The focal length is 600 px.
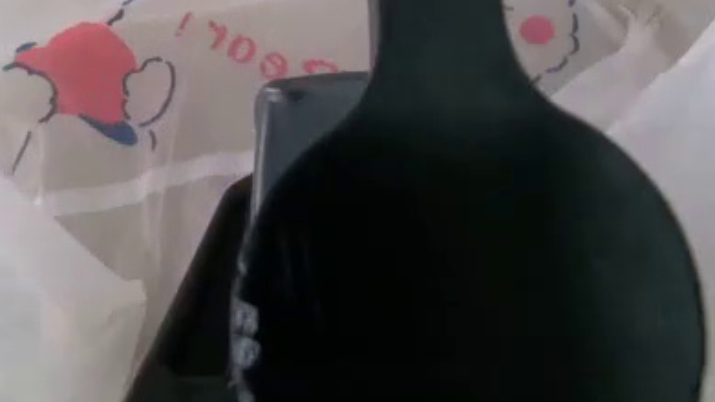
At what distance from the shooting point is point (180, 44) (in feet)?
0.675

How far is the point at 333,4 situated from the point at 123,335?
0.133m

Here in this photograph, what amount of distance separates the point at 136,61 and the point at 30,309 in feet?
0.298

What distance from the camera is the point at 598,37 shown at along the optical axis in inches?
8.25

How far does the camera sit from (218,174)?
21.5 centimetres

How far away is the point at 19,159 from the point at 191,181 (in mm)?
59

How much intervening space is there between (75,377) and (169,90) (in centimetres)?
10.3

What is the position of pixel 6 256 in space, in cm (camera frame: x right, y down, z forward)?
(-10.3, 1.6, 16.6)

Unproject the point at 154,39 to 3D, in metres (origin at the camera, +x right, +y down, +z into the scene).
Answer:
(-0.069, -0.055, 0.201)

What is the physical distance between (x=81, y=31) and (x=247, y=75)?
0.058 metres

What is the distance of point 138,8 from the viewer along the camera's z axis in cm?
18.8

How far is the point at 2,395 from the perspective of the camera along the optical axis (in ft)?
0.521

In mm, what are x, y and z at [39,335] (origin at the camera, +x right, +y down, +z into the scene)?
(-96, 40, 170)

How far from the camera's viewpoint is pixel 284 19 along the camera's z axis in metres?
0.208

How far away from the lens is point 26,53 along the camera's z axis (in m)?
0.200

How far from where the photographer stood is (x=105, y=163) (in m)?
0.208

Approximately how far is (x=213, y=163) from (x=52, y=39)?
66 millimetres

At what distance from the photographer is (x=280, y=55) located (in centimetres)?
21.8
